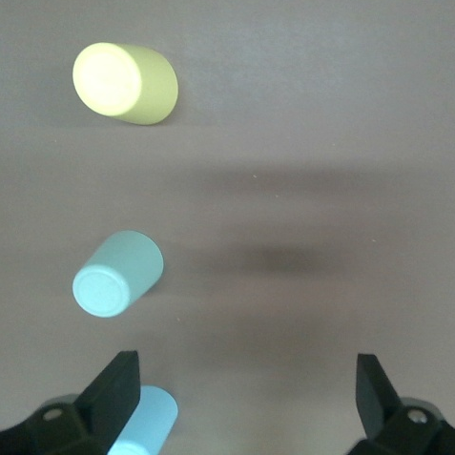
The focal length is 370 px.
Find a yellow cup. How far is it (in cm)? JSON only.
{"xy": [126, 82], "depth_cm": 29.8}
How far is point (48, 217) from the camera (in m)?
0.417
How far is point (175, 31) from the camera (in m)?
0.361
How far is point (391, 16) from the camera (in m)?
0.355
